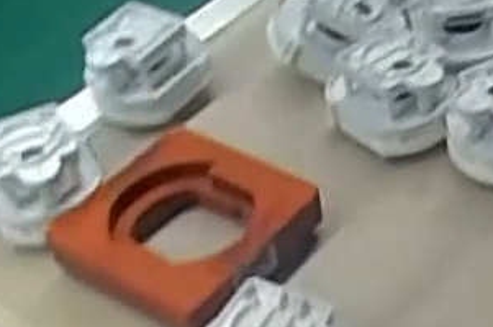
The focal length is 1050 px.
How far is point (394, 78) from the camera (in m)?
0.543
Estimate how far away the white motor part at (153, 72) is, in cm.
58.5
